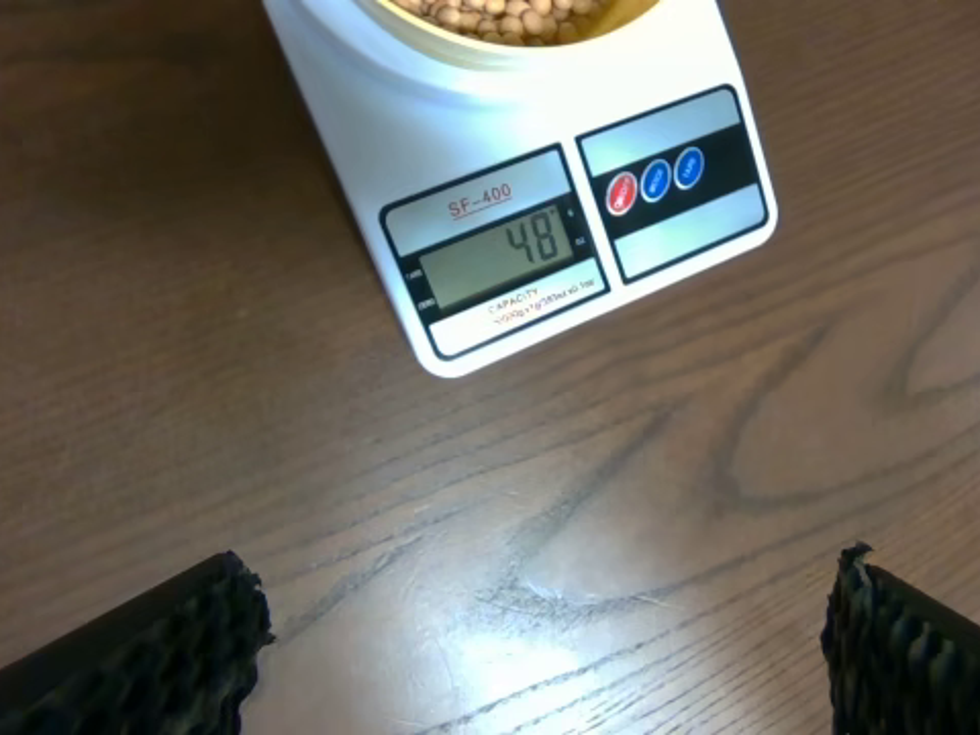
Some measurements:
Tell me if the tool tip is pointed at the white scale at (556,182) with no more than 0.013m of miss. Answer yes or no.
No.

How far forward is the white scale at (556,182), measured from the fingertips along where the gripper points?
Approx. 0.165m.

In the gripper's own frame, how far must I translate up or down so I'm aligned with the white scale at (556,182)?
Up 0.028m.

